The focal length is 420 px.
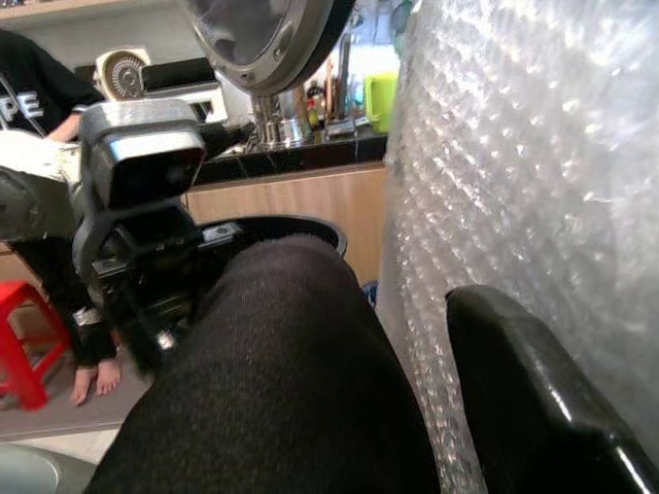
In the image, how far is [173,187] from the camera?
0.208 m

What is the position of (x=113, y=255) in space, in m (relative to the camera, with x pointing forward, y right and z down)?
(0.217, -0.113, 0.005)

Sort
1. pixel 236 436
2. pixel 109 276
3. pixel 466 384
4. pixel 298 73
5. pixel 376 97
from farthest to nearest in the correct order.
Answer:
pixel 376 97, pixel 298 73, pixel 109 276, pixel 466 384, pixel 236 436

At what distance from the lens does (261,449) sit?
0.061 m

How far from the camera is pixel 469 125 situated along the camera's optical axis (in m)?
0.121

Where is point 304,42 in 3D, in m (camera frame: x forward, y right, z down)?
(0.353, -0.021, -0.173)

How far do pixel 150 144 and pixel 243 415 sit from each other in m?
0.146

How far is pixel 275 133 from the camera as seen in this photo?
112.3 cm

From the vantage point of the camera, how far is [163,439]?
62 millimetres

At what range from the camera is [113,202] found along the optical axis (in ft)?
0.647

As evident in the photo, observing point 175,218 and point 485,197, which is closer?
point 485,197

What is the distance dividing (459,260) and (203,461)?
95mm

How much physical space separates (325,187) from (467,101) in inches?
39.36

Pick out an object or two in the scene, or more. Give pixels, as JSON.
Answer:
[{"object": "red stool", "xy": [21, 350]}]

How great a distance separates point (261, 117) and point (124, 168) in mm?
1015

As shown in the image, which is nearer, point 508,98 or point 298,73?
point 508,98

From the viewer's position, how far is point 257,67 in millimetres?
413

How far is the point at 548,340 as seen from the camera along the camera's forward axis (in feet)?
0.222
